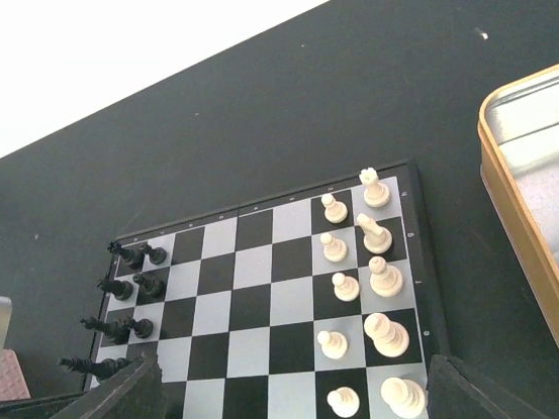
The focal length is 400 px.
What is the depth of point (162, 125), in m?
0.467
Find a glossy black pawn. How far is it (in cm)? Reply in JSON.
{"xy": [118, 332], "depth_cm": 31.6}
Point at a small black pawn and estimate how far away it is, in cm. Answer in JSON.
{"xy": [152, 287], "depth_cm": 32.1}
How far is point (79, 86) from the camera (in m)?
0.562
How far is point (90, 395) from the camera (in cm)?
7.2
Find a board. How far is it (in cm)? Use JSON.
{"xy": [244, 307], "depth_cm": 28.1}
